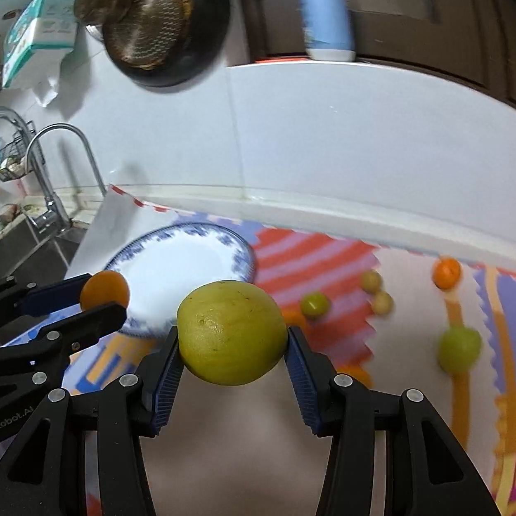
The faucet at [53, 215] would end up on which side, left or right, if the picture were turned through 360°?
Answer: left
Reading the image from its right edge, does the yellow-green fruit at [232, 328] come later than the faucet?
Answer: no
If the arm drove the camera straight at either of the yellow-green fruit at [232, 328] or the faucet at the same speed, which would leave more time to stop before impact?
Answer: the faucet
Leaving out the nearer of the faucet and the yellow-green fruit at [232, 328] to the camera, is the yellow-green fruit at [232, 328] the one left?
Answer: no
